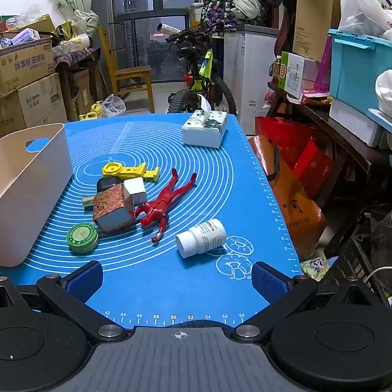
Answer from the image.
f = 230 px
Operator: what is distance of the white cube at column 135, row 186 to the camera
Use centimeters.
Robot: 38.9 cm.
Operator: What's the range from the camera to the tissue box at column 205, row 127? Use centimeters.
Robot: 52.1 cm.
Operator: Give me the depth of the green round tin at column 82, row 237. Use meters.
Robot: Estimated at 0.301 m.
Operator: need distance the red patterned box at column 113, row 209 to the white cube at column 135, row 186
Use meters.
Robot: Somewhere around 0.085 m.
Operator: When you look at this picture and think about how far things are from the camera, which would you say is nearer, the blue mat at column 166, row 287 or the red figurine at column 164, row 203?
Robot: I'd say the blue mat.
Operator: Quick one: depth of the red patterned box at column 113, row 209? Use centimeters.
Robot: The depth is 31.3 cm.
